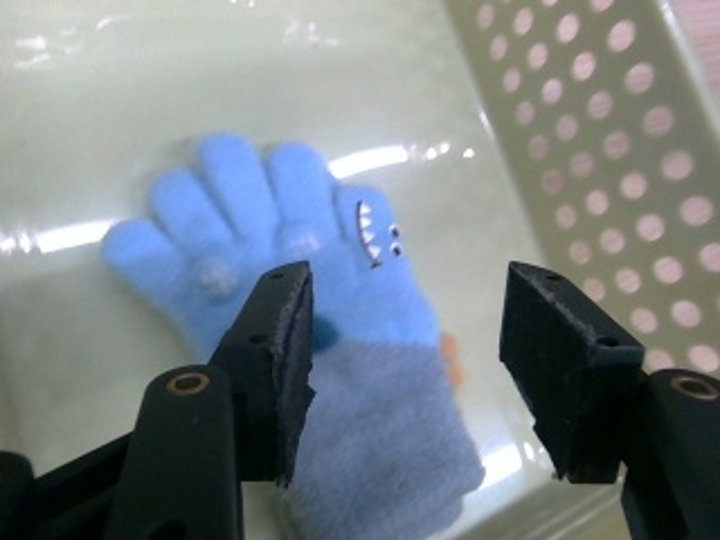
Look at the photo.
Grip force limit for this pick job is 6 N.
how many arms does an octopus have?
eight

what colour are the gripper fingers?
black

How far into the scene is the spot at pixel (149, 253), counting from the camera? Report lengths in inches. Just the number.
5.8

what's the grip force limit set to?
6 N

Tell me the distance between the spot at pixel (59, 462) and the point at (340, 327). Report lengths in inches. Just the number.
3.5

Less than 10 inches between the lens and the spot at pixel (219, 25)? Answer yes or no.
Yes.

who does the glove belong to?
The photo doesn't show who owns it, so I can't tell.

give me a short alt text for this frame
A fuzzy glove with a cartoon face lies in a plastic bin between two black gripper jaws.

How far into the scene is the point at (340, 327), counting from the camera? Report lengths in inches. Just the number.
5.8

